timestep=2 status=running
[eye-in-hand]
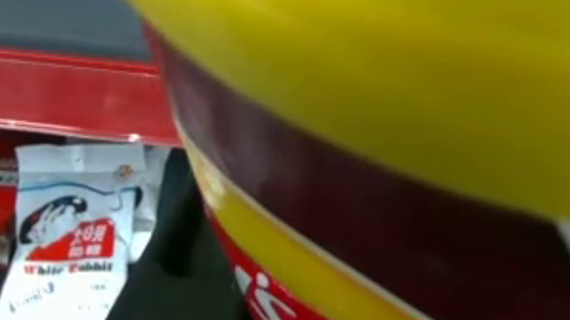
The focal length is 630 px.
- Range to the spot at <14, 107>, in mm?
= 317
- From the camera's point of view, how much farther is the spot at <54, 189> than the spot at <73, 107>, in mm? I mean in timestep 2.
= 396
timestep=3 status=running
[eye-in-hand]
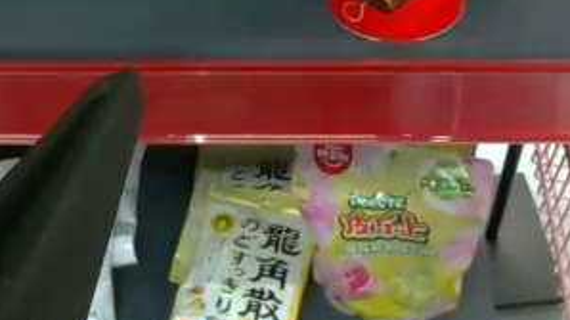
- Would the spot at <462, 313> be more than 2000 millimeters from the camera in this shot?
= no
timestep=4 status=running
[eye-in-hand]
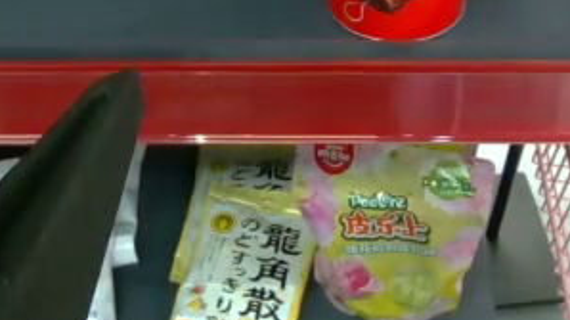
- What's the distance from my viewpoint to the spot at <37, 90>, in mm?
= 298
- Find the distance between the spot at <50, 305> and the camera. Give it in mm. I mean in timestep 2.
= 656
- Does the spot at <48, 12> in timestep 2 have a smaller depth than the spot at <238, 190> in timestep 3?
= yes
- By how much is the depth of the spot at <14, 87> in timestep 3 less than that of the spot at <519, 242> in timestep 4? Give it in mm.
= 869
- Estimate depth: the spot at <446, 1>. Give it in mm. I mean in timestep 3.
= 264
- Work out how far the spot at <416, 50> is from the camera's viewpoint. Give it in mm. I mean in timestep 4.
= 278
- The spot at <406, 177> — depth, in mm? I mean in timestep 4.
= 528
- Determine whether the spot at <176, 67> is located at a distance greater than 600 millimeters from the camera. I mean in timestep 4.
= no
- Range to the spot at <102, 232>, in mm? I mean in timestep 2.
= 678
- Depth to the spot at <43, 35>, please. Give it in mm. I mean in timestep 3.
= 305
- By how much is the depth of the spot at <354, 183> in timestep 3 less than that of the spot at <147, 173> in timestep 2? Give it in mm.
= 189
